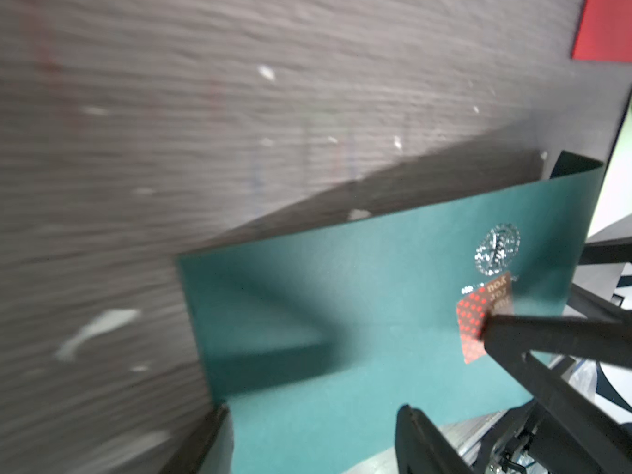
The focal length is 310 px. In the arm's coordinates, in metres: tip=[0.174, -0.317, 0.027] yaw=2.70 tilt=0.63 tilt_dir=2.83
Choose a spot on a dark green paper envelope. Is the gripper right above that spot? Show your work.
Dark green paper envelope: at (322, 311)
Going straight down, the gripper lands at: (287, 405)
Error right in the image ≈ 0.013 m
Error up in the image ≈ 0.031 m
Image right, in the arm's axes = (cos(yaw), sin(yaw)) = (cos(2.70), sin(2.70)) = (-0.904, 0.427)
Image up, in the arm's axes = (-sin(yaw), cos(yaw)) = (-0.427, -0.904)
Move = error right × image right + error up × image up = 0.013 × (-0.904, 0.427) + 0.031 × (-0.427, -0.904) = (-0.025, -0.022) m
Goal = tip + move = (0.174, -0.317) + (-0.025, -0.022) = (0.149, -0.339) m
Length of the move = √((-0.025)² + (-0.022)²) = 0.033 m
Lined up (within 0.02 m)? 0.033 ≥ 0.02, so no
